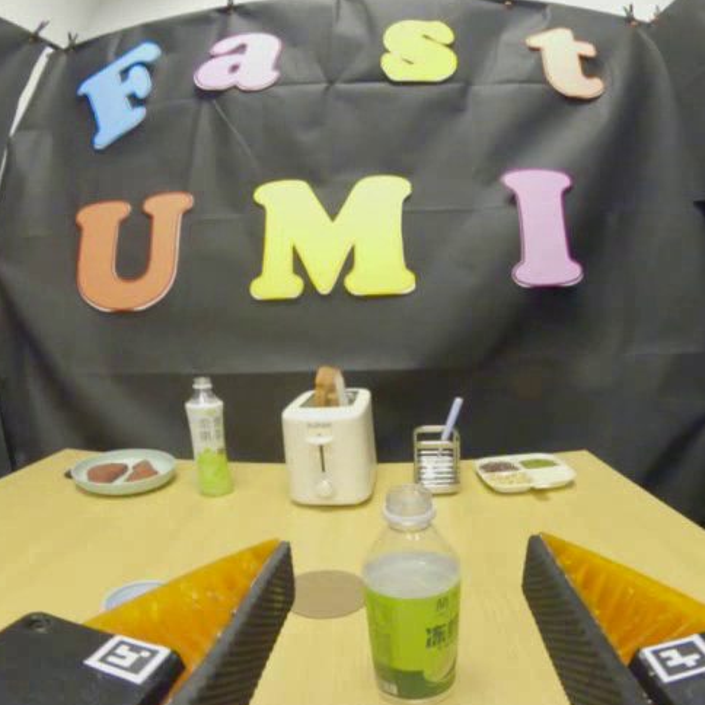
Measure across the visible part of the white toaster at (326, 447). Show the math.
True size: about 12.8 cm
Edges: (285, 449), (375, 446)
Size in pixels = sqrt((375 - 285)^2 + (449 - 446)^2) = 90 px
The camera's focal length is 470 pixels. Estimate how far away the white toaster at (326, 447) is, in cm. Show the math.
Distance from the camera = focal length * true size / size in pixels = 470 * 12.8 / 90 = 66.8 cm
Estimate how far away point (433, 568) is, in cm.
23.1
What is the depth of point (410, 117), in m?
0.94
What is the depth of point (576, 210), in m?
0.94
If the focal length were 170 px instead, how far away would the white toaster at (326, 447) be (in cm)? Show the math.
Distance from the camera = focal length * true size / size in pixels = 170 * 12.8 / 90 = 24.2 cm
